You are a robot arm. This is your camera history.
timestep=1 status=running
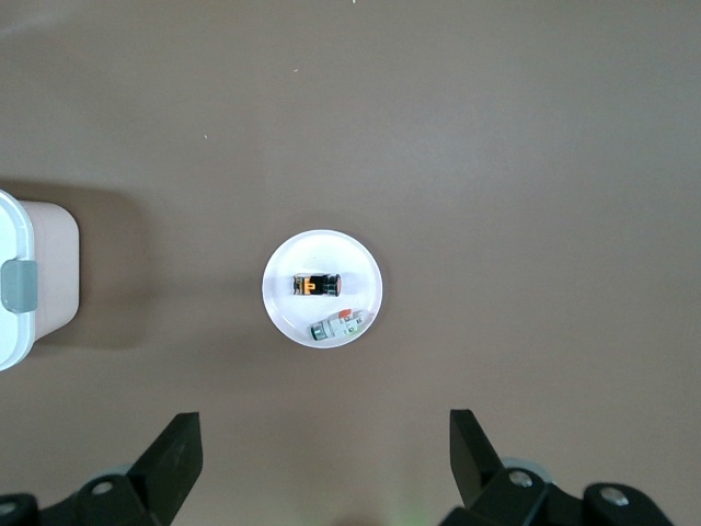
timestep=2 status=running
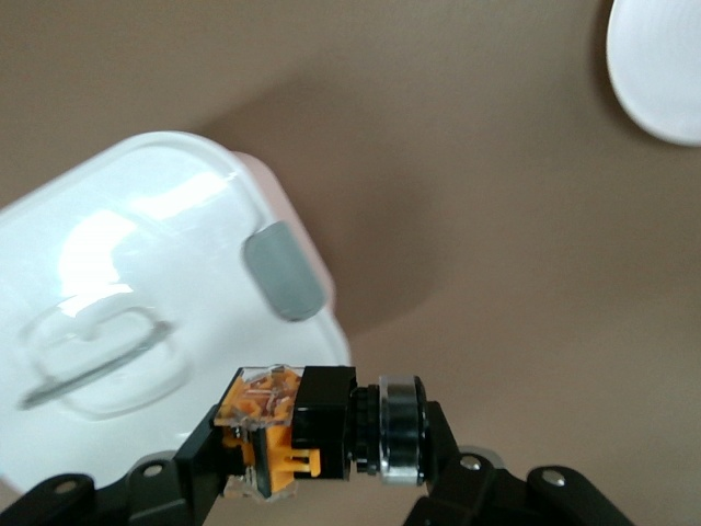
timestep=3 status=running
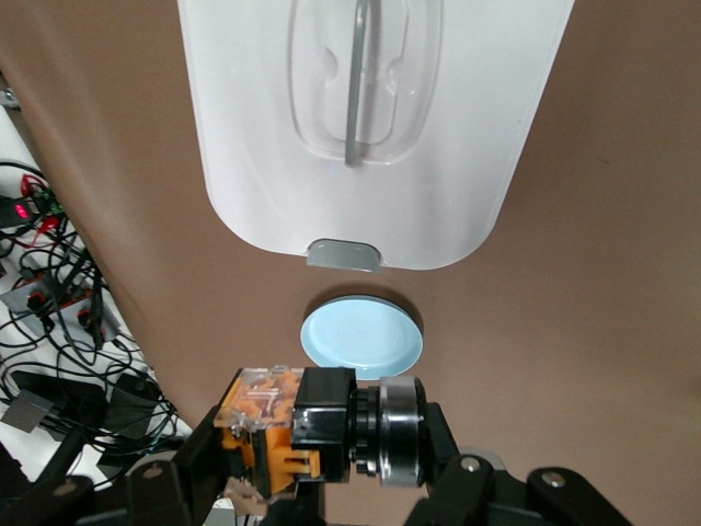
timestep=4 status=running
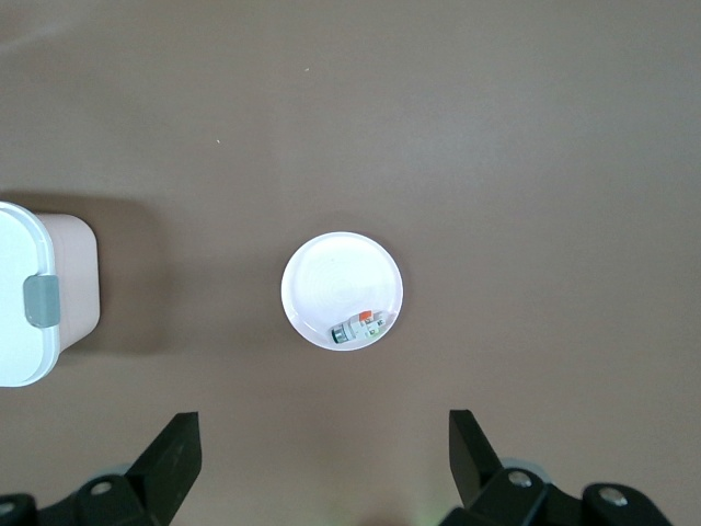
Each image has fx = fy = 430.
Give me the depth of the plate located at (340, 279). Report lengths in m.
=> ~0.655 metres
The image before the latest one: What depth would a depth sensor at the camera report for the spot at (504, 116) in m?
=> ~0.291 metres
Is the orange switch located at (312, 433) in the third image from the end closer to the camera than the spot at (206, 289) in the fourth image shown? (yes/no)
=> yes
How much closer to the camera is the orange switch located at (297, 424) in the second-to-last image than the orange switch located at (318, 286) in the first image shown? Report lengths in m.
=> 0.511 metres
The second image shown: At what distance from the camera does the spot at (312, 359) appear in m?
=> ~0.296 metres
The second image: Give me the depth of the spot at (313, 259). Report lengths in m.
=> ~0.407 metres
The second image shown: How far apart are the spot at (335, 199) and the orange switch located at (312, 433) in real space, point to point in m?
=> ~0.311 metres
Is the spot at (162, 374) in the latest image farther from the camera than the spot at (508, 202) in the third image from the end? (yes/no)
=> yes
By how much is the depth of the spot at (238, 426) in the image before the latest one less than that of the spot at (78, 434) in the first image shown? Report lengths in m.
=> 0.584 metres
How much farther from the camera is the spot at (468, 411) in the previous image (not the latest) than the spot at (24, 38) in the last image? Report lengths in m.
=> 0.163 metres
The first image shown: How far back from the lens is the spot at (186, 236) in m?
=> ~0.662 metres
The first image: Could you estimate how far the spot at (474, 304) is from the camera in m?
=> ~0.666 metres
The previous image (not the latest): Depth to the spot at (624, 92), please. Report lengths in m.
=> ~0.411 metres
